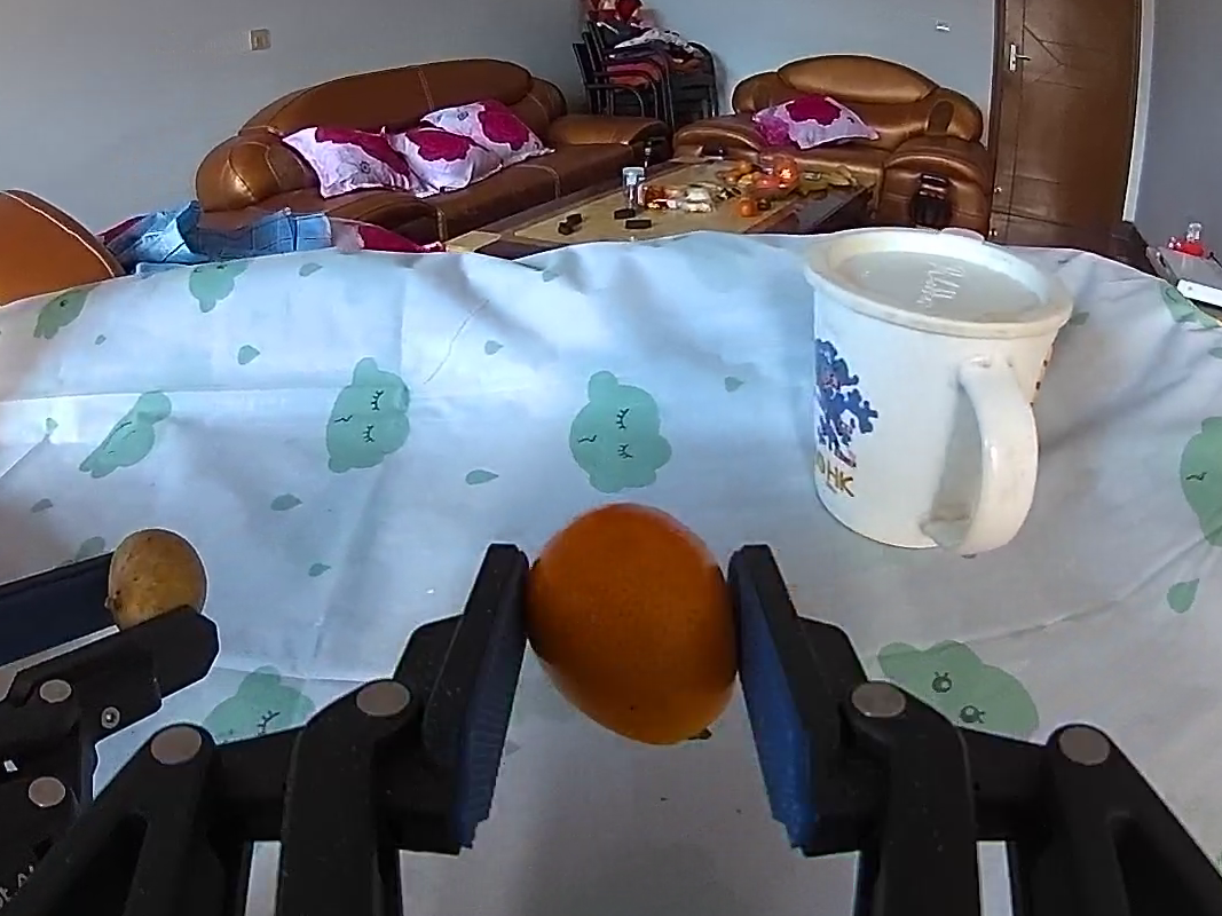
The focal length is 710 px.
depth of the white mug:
0.193 m
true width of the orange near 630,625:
0.031 m
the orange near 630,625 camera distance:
0.100 m
